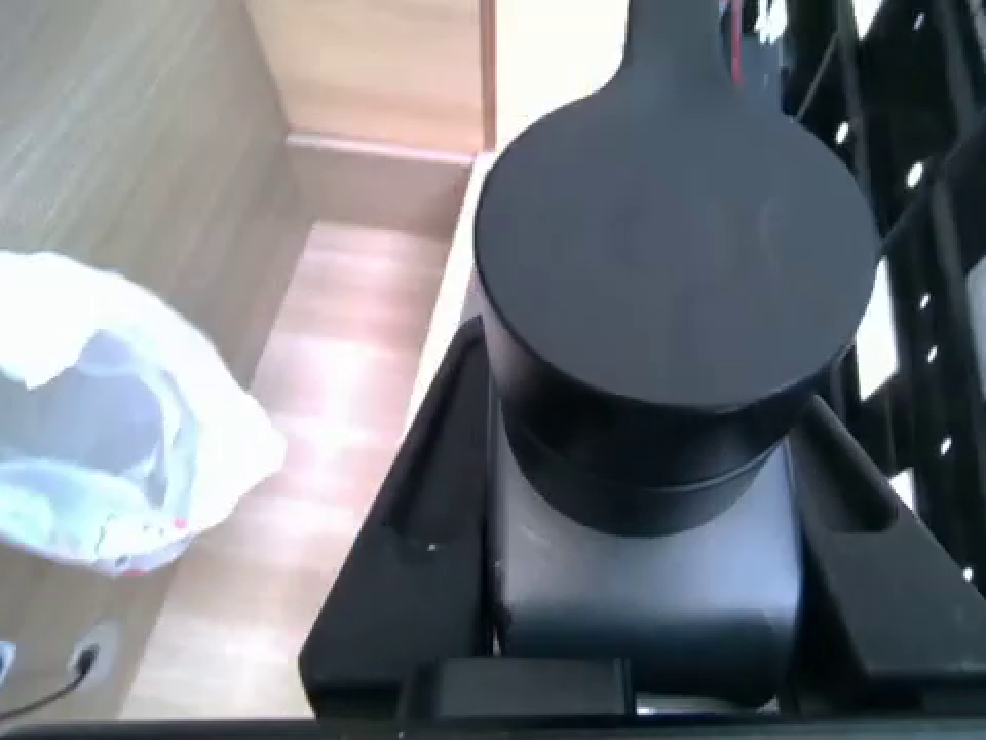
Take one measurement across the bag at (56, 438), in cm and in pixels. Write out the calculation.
Actual size ~ 19.1 cm
Opposite edges: (19, 546), (114, 274)
Size in pixels = sqrt((114 - 19)**2 + (546 - 274)**2) = 288 px
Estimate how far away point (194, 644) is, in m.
0.629
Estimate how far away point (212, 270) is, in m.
0.675
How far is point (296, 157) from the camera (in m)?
0.813
